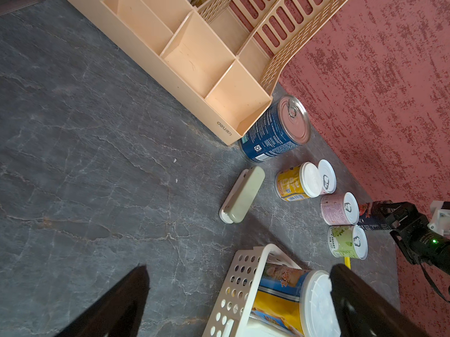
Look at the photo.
Taken left-right from the claw, the translucent lid at [317, 309] is located 3.1in to the right.
Taken left-right from the claw, the orange label is located 4.2in to the right.
The forward offset of the orange label from the gripper's fingertips along the tool axis is 10.3in.
Looking down the gripper's axis, the fingertips are behind the translucent lid at [317, 309] by 1.8in.
The gripper's vertical error to the translucent lid at [317, 309], expressed in its own frame, is 4.6in down.
